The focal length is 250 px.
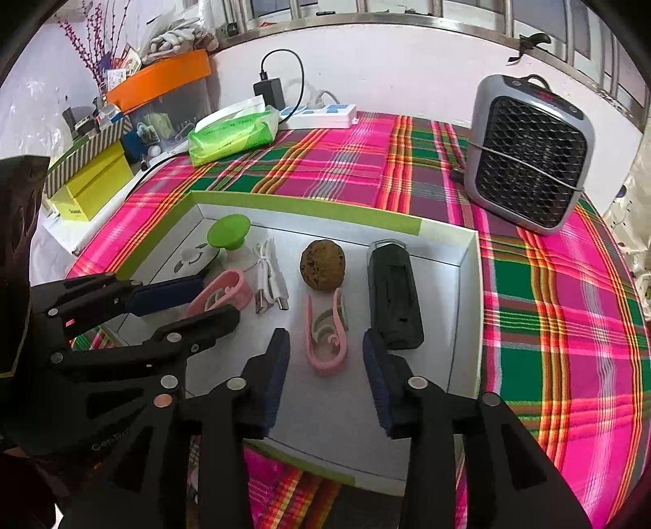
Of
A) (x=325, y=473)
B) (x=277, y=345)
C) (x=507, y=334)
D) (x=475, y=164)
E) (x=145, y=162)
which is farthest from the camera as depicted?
(x=145, y=162)

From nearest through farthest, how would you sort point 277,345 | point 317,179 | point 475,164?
1. point 277,345
2. point 475,164
3. point 317,179

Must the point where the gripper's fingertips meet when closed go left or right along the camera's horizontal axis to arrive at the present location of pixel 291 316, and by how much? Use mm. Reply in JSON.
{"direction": "left", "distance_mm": 21}

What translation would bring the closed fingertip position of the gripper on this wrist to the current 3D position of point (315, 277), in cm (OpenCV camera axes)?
(-0.6, -3.4, 1.7)

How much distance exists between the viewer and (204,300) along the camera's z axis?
150 mm

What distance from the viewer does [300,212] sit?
7.02 inches

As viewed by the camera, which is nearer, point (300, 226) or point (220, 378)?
point (220, 378)

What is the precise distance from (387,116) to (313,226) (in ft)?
1.136

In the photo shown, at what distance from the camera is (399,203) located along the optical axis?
0.211 metres

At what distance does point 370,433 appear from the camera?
4.15 inches

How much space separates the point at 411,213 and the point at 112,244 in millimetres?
351

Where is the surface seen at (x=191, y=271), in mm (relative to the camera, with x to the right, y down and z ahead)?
(-93, -1, 158)

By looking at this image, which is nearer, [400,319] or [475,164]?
[400,319]

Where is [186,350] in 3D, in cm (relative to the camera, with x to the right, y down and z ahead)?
(-6.5, 3.6, 10.1)

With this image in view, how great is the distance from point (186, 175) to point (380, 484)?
404 mm

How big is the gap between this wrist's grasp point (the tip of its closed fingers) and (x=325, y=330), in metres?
0.006

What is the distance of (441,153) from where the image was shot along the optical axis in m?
0.280

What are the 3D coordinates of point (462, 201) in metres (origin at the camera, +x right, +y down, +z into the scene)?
(0.135, -0.069, 0.210)

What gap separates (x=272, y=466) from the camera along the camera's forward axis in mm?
98

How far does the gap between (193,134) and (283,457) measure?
0.414 m

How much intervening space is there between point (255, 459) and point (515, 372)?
157mm

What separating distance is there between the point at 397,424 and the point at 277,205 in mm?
162

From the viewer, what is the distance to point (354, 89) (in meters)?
0.397

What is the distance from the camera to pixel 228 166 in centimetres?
30.3

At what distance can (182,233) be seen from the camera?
0.680ft

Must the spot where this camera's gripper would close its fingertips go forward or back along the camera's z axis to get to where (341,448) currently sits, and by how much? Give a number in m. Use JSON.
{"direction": "back", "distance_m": 0.027}
